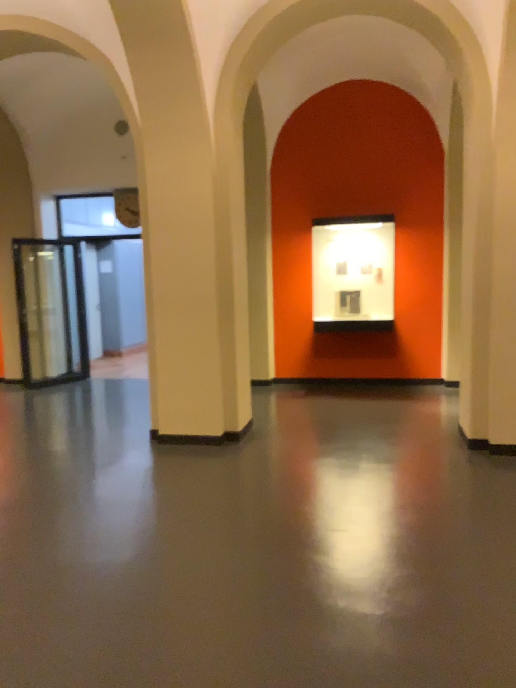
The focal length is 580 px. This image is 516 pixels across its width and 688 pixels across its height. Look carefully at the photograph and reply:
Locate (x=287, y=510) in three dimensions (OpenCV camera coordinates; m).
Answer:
(0.19, 1.06, 3.54)

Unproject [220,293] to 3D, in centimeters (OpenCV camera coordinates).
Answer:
(-31, -37, 491)

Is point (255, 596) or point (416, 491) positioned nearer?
point (255, 596)

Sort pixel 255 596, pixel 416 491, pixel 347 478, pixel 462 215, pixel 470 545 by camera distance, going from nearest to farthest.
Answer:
1. pixel 255 596
2. pixel 470 545
3. pixel 416 491
4. pixel 347 478
5. pixel 462 215

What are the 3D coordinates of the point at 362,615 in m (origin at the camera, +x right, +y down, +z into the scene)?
(0.45, 1.18, 2.45)

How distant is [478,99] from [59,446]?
4.31 m

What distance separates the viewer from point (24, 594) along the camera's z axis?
105 inches

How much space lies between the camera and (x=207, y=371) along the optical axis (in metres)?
4.95

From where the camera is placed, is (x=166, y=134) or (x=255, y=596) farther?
(x=166, y=134)

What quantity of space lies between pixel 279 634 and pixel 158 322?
2931 mm

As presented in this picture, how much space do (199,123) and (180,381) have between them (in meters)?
2.11

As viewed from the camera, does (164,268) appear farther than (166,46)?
Yes

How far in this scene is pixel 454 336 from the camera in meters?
4.70

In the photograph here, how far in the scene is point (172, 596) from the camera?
2.63 metres

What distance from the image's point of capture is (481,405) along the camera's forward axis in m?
4.57

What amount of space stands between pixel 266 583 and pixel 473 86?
12.2 feet

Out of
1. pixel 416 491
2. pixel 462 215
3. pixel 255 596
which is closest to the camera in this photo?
pixel 255 596

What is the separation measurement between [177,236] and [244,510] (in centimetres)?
231

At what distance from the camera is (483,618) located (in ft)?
7.91

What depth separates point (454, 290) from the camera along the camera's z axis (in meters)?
4.61

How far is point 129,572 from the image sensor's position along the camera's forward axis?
2.85 m

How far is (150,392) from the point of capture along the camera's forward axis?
4918 mm

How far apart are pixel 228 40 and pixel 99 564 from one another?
12.4 feet
